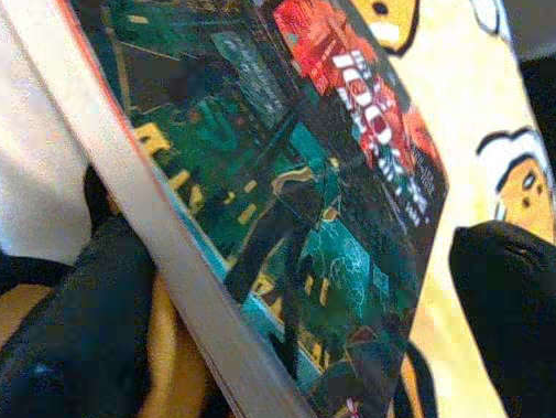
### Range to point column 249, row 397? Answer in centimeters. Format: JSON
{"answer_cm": 8.2}

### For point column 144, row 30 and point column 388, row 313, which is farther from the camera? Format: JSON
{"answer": "point column 388, row 313"}

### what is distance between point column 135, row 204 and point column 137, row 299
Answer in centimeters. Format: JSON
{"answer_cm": 1.6}

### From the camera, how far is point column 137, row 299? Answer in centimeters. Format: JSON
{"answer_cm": 7.5}

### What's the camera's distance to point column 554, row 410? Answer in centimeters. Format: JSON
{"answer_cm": 6.6}

